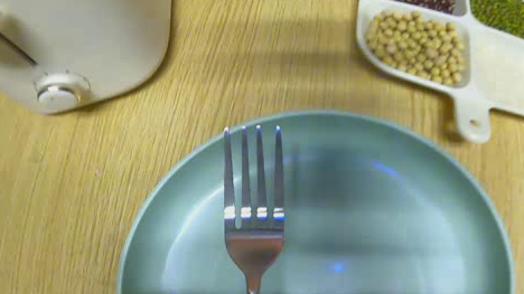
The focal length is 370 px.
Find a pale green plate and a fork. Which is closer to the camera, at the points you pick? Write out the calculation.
Pale green plate: pixel (386, 290), depth ≈ 17.8 cm
Fork: pixel (268, 243), depth ≈ 14.6 cm
Comparison: 14.6 < 17.8
Answer: fork
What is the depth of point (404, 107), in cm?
20.9
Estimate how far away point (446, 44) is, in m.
0.198
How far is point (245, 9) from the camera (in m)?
0.249
